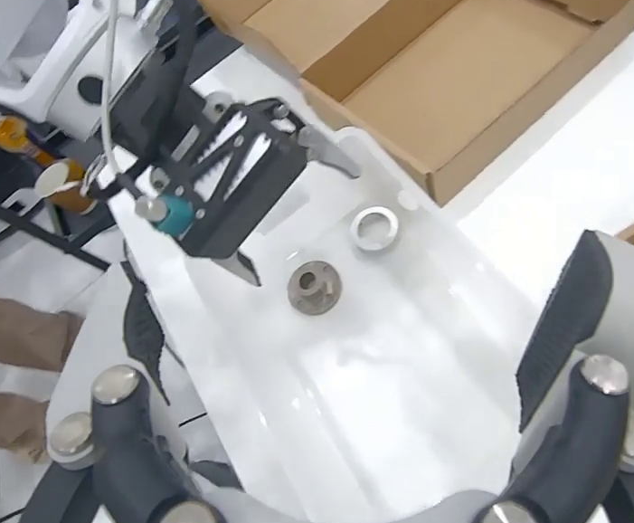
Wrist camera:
1. Compare the depth of the hub at x=315, y=290 and pixel x=115, y=390. Which is farther?
the hub at x=315, y=290
2. Which is farther from the spot the photo was taken from, pixel x=320, y=225 or pixel x=632, y=305?
pixel x=320, y=225
3. distance from the hub at x=315, y=290 to pixel x=115, y=390 in millimeters?
337 mm
4. Pixel x=301, y=290 from pixel x=632, y=305, distance in millimeters?
358 mm
5. From where the camera stands, is pixel x=352, y=210 or pixel x=572, y=368 closer?
pixel x=572, y=368
6. What's the spatial distance between pixel x=572, y=368 and pixel x=320, y=225 in millimeters?
396 mm
7. Estimate the camera's range to pixel x=185, y=194. (in millimeters)
192 mm
